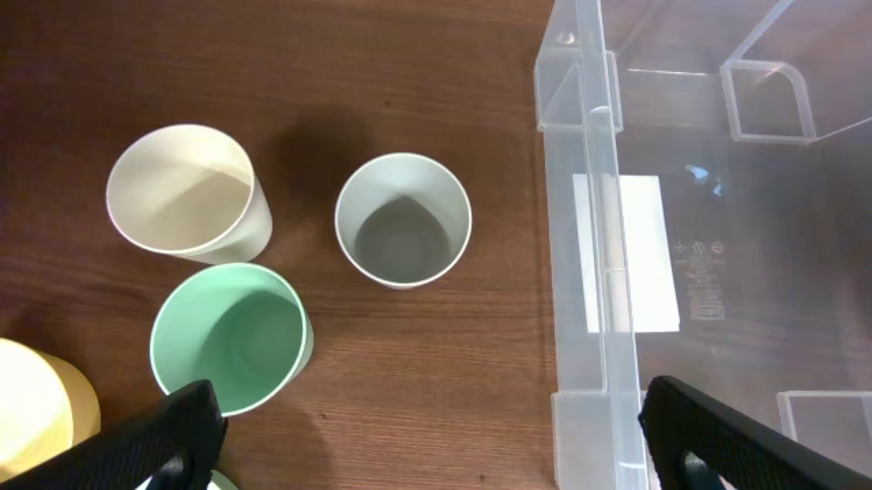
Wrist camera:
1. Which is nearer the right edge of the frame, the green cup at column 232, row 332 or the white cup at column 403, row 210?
the white cup
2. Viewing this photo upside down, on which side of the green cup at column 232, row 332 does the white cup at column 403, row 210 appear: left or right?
left
